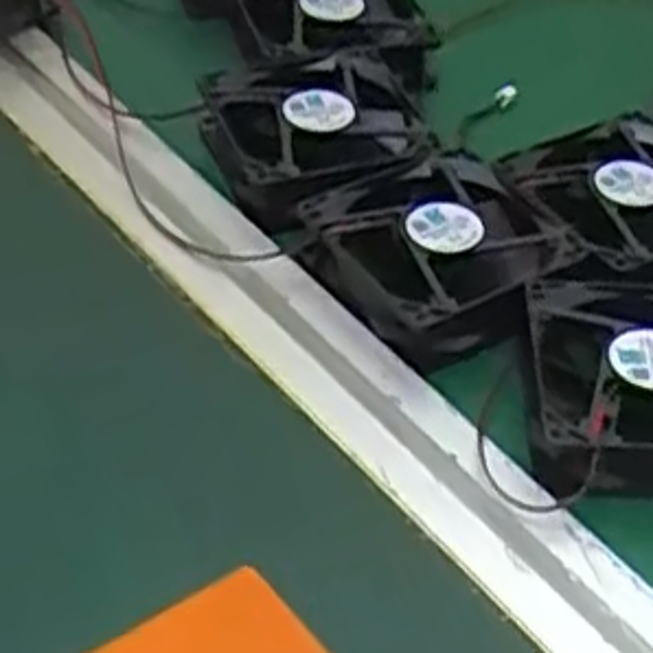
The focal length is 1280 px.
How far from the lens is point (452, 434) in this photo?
1.388 feet

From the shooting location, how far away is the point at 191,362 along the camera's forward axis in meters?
0.555

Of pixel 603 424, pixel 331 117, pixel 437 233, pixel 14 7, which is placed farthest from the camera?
pixel 14 7

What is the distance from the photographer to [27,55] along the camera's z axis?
0.588 meters

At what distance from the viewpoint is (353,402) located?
0.437m

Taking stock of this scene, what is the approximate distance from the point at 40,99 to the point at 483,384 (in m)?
0.253

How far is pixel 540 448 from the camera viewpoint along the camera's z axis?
0.415 m

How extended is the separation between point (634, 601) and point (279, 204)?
0.210 meters

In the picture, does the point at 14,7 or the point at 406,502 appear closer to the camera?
the point at 406,502

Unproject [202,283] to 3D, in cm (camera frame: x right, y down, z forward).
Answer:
(-4.6, -1.6, 49.2)

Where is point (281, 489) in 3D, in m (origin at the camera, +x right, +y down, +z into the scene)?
(-0.021, 0.078, 0.613)

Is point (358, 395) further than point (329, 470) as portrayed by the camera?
No

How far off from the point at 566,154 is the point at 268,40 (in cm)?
15.1

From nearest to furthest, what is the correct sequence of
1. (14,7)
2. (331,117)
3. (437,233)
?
(437,233), (331,117), (14,7)

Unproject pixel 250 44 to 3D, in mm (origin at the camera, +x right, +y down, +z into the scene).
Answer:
(-32, -120, 566)

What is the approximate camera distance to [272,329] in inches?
18.40

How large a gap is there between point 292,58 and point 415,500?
0.234m

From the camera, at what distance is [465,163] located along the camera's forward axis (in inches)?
20.12

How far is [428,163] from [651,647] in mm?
220

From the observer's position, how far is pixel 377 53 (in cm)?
56.7

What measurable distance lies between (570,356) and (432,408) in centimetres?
6.1

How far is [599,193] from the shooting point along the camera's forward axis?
49.6 centimetres

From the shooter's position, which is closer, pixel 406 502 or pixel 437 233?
pixel 406 502
